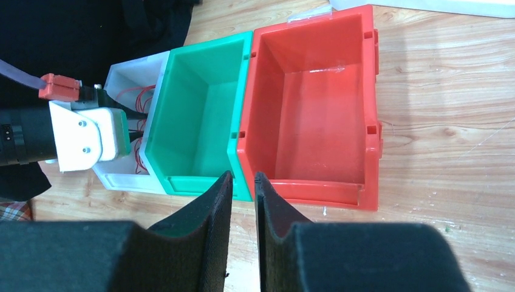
**Question:** Tell me how much farther the gripper must advance to line up with the green plastic bin at (190, 150).
**Answer:** For the fingertips to be even with the green plastic bin at (190, 150), the arm must advance 0.141 m.

**Question:** right of the claw: the green plastic bin at (190, 150)? Write 1 for yes and 0 for no.
**Answer:** 0

**Question:** Please say if the black cloth at (67, 38) is on the left or right of the tool.
**Answer:** The side of the gripper that the black cloth at (67, 38) is on is the left.

**Question:** how far till the fingertips are even with the black cloth at (67, 38)
**Answer:** In the pointing direction, the distance still to close between the jaws and the black cloth at (67, 38) is 0.265 m.

